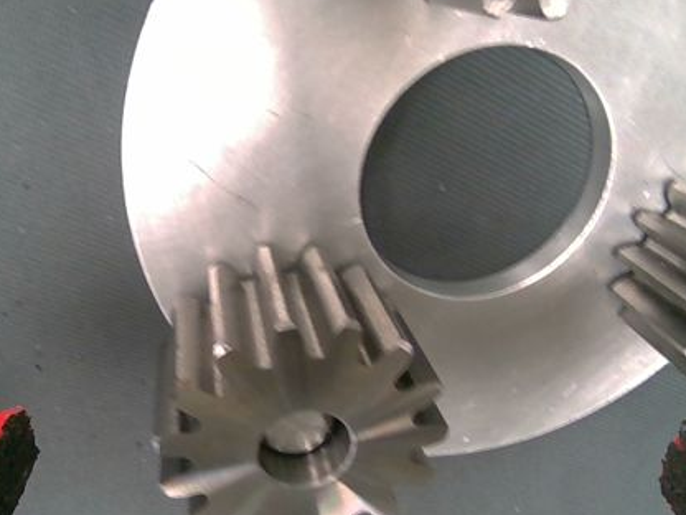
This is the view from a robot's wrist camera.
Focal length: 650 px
Question: From the camera's point of view, is the spot at x=348, y=467 more than 4.7 centimeters away?
(A) Yes (B) No
Answer: A

Question: How far back from the lens is the spot at x=540, y=398?
(A) 34.0 centimeters (B) 3.3 centimeters (C) 7.2 centimeters (D) 15.7 centimeters
Answer: D

Question: Compare the depth of the spot at x=503, y=385 and the spot at x=304, y=456; which is closer to the camera?
(A) the spot at x=503, y=385 (B) the spot at x=304, y=456
Answer: B

Question: Tell me the distance from the viewpoint to the spot at x=586, y=273.
(A) 7.7 centimeters (B) 14.5 centimeters
Answer: B

Question: How far is the spot at x=180, y=354 away from the spot at x=304, y=456?
(A) 3.0 centimeters (B) 1.7 centimeters
Answer: A

Question: How far from the camera would you say the spot at x=104, y=241 is?
(A) 2.7 centimeters (B) 5.8 centimeters (C) 12.6 centimeters (D) 27.4 centimeters
Answer: C

Question: What is the direct line distance between the spot at x=503, y=385 and the spot at x=348, y=467?
(A) 25.6 centimeters (B) 12.0 centimeters (C) 5.7 centimeters
Answer: C

